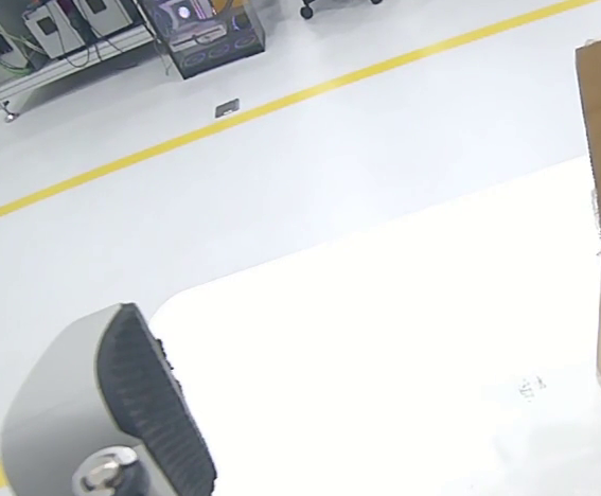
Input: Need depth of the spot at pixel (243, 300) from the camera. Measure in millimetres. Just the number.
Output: 641
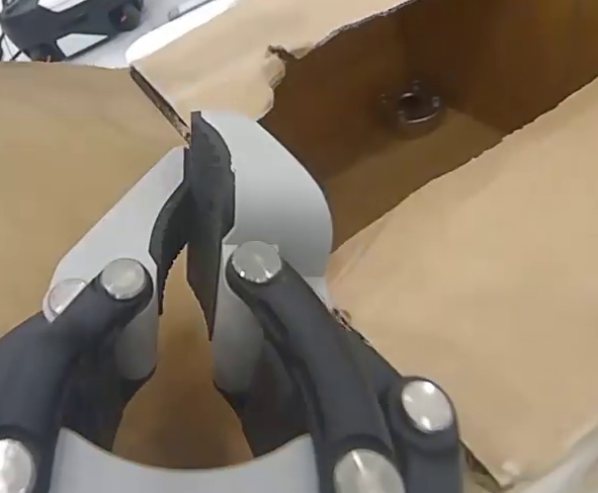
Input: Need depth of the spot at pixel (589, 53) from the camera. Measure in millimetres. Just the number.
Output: 298
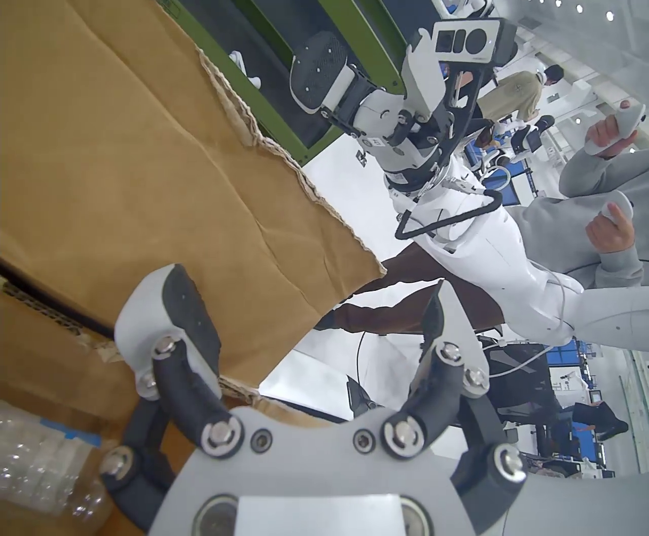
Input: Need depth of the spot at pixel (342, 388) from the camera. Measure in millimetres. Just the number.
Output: 803
